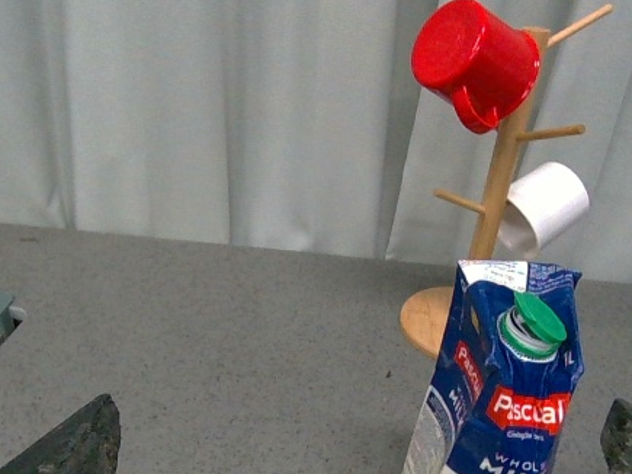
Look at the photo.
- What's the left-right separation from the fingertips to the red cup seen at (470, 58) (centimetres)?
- Close to 10.4 cm to the right.
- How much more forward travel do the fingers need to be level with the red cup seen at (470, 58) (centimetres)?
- About 34.8 cm.
